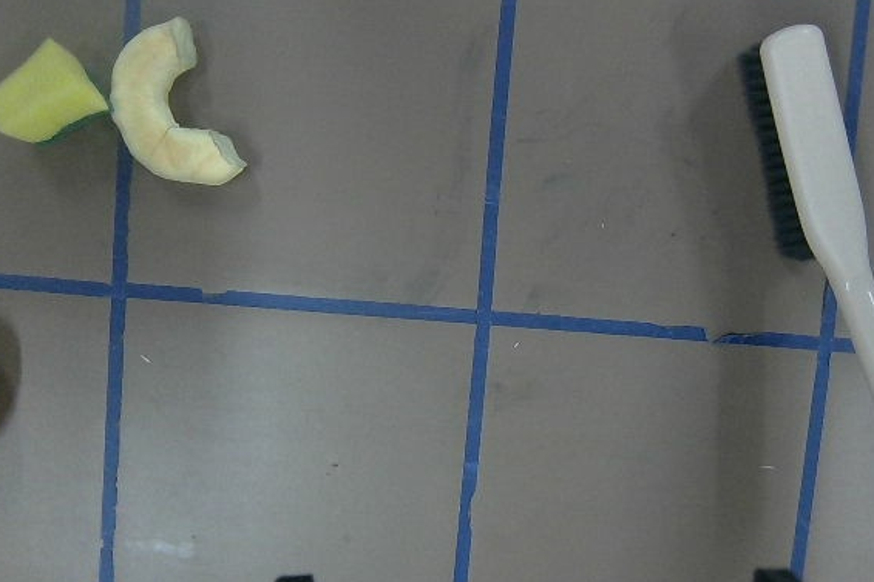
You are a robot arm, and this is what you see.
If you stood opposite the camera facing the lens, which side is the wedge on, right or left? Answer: right
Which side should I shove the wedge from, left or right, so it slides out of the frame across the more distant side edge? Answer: left
